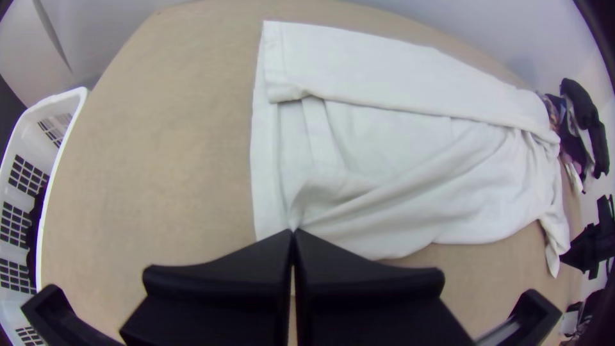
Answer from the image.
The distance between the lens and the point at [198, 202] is 15.6cm.
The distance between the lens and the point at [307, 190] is 15.5cm.
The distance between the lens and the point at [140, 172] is 16.3cm.
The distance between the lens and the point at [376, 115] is 19.1cm.
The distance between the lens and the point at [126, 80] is 20.7cm.
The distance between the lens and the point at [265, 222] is 15.1cm.
